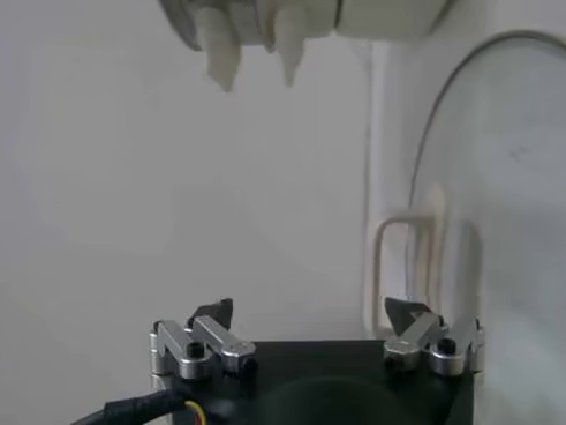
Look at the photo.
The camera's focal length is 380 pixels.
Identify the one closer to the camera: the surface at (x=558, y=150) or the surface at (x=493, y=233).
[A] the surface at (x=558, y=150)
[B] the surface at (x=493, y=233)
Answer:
A
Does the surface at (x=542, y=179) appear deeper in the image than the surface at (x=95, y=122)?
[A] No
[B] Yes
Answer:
A
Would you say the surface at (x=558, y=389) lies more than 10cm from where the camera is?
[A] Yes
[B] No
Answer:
A
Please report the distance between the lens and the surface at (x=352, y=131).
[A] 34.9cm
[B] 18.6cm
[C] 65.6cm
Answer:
C
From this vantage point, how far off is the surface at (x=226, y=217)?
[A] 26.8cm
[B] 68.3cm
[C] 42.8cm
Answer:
B
